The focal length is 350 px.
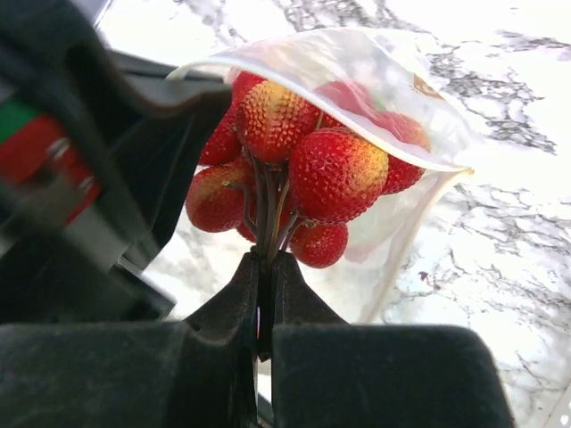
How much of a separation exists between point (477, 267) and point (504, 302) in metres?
0.04

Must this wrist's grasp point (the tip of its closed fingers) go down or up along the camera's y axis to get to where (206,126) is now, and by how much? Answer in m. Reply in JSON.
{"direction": "up", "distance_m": 0.055}

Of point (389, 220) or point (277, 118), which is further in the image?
point (389, 220)

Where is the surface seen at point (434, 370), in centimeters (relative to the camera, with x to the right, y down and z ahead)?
(1.3, 1.3, 3.0)

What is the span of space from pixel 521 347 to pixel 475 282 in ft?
0.23

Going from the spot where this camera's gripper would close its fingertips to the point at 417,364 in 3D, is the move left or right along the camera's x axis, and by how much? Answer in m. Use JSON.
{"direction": "right", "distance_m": 0.017}

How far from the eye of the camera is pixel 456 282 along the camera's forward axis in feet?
1.13

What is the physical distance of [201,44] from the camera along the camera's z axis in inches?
16.91

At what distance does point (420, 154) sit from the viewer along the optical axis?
141mm

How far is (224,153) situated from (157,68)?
5.0cm

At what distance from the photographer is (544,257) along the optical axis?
328 millimetres

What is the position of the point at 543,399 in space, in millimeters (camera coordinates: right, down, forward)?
(237, 169, 321)

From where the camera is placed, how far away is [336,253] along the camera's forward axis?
174 mm

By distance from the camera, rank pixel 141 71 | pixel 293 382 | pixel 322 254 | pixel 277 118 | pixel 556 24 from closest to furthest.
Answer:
pixel 293 382 → pixel 141 71 → pixel 277 118 → pixel 322 254 → pixel 556 24

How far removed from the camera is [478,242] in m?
0.34

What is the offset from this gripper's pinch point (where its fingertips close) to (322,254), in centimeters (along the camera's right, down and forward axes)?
(2.2, -0.1, 2.1)

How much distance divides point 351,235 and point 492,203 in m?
0.14

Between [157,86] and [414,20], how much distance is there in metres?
0.36

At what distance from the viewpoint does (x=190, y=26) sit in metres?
0.43

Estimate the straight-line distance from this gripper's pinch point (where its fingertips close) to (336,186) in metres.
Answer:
0.05

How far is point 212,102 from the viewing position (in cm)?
13.3

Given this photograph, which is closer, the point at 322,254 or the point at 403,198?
the point at 322,254

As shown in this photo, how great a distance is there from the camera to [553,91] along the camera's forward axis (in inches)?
13.20

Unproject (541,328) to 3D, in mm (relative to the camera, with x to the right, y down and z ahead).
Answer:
(238, 106, 325)

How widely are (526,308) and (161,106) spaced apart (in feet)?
1.21

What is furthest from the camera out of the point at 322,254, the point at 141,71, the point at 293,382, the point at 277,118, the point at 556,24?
the point at 556,24

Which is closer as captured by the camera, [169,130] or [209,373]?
[209,373]
